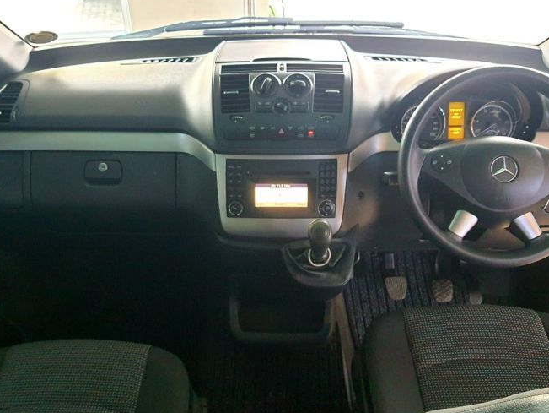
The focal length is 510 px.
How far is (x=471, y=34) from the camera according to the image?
167 cm

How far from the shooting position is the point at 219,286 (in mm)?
1837

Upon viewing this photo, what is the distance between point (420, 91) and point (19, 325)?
1.50 meters

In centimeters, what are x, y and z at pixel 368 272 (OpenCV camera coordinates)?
(37, 26, 202)

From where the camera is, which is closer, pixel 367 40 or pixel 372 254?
pixel 367 40

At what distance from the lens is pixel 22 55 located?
1636 millimetres

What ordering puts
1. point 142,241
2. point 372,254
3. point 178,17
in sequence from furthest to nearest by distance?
point 178,17, point 372,254, point 142,241

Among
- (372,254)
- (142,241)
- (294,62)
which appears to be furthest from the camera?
(372,254)

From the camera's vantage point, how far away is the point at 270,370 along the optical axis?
174 cm

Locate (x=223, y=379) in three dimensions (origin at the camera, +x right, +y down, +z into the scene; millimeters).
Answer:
(-174, 583, 1722)

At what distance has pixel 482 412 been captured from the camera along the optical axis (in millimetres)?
734

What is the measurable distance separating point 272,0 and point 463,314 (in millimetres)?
1994

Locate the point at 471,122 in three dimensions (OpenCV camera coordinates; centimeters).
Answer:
(52, -22, 137)

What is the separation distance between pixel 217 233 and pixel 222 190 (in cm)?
15

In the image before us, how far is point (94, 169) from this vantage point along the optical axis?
1.48 meters

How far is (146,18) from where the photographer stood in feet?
8.94

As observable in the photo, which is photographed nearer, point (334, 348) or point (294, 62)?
point (294, 62)

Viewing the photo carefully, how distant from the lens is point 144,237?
5.37 ft

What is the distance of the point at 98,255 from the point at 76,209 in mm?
273

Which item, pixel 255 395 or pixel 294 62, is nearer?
pixel 294 62

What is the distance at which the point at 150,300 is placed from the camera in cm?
189

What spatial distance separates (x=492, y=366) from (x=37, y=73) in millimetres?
1504

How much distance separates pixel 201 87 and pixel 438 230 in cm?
72
